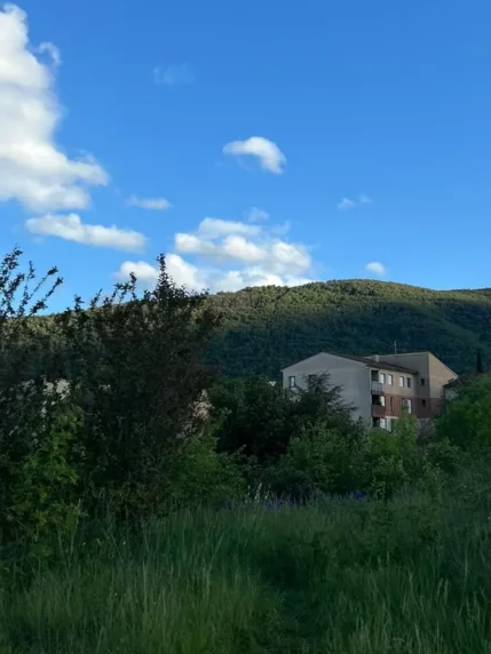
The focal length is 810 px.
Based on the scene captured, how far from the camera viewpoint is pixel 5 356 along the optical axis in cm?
662

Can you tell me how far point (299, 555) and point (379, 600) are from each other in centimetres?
163

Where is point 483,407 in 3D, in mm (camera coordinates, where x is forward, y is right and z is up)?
(32276, 9489, -3227)

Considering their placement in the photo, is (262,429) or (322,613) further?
(262,429)

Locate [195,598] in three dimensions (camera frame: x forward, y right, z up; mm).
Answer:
(4564, -261, -1449)

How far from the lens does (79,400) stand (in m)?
7.04

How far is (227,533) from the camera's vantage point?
674 cm

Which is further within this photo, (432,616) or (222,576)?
(222,576)

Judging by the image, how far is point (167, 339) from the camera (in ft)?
23.9

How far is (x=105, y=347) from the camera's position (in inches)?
288

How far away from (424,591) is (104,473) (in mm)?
3265

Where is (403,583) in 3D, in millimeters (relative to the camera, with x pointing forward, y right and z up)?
(5015, 956, -1540)

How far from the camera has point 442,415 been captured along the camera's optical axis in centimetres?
3859

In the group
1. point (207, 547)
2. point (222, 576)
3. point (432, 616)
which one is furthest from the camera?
point (207, 547)

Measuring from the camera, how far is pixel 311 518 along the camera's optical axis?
24.1 feet

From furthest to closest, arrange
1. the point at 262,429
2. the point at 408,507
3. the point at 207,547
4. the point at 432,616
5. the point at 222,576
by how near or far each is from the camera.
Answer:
the point at 262,429 → the point at 408,507 → the point at 207,547 → the point at 222,576 → the point at 432,616

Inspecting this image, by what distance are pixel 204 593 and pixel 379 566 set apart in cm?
130

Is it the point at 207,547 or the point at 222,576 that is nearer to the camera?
the point at 222,576

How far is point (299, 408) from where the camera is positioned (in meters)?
19.8

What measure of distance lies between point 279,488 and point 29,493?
8765mm

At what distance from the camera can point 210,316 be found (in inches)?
315

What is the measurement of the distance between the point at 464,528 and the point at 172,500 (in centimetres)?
272

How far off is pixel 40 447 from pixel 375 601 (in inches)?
116
